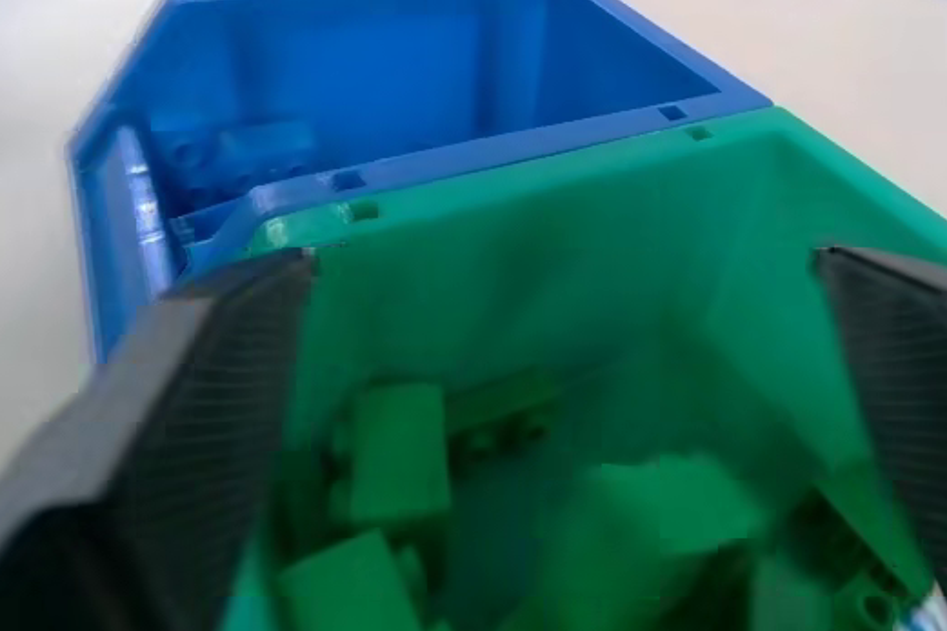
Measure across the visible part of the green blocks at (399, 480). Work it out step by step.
Real span ≈ 2.4 cm
Edges: (337, 480), (449, 480)
Span in the image = 449 − 337 = 112 px
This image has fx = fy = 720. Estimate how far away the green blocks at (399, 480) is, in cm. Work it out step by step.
Distance from the camera = focal length × real span ÷ span in the image = 720 × 2.4 ÷ 112 = 15.4 cm
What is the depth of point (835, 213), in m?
0.187
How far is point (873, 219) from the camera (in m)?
0.178
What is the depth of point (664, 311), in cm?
21.5
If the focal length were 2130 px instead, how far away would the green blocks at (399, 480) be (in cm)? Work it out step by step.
Distance from the camera = focal length × real span ÷ span in the image = 2130 × 2.4 ÷ 112 = 45.6 cm
